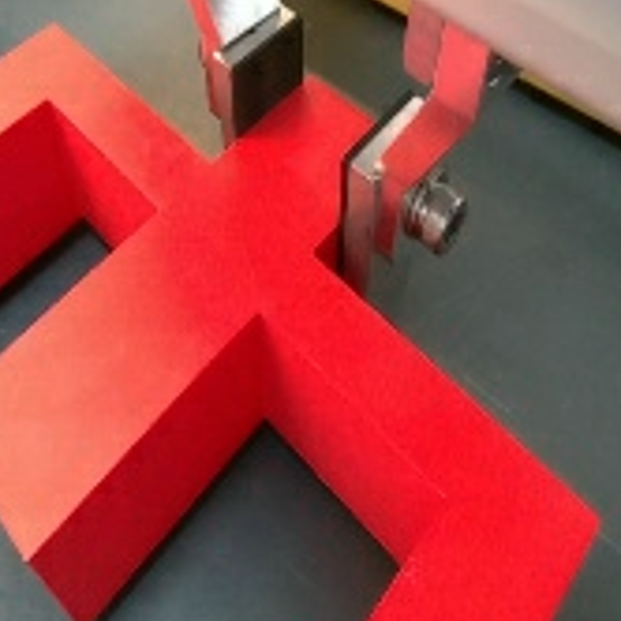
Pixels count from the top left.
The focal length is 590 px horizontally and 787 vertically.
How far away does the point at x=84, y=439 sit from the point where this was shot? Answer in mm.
About 107 millimetres.
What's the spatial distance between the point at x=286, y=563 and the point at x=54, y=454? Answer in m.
About 0.050 metres.
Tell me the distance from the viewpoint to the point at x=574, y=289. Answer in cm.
About 16.1 centimetres.
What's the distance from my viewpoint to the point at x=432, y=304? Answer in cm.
About 15.8 centimetres.
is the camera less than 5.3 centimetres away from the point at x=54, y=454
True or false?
False.
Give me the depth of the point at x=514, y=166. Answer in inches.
About 7.2 inches.
